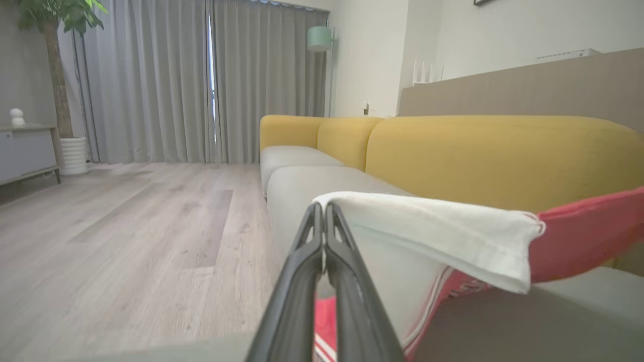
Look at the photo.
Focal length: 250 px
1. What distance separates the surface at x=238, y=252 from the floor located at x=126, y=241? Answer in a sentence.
The straight-line distance between the surface at x=238, y=252 and the floor located at x=126, y=241 is 57.8 cm.
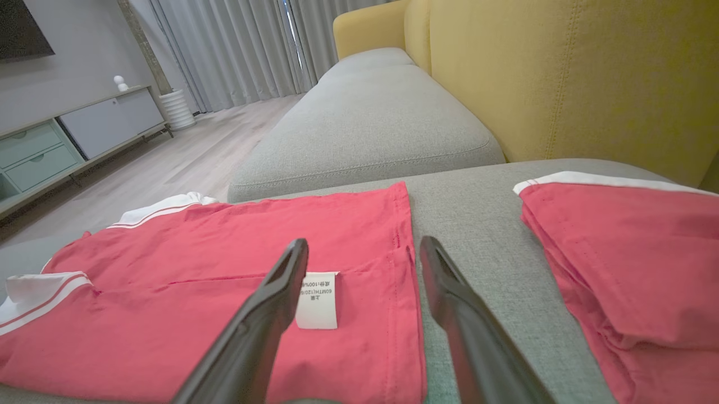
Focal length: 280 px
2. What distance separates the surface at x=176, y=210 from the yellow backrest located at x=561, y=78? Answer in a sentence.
The straight-line distance between the surface at x=176, y=210 and the yellow backrest located at x=561, y=78 is 55.1 cm.
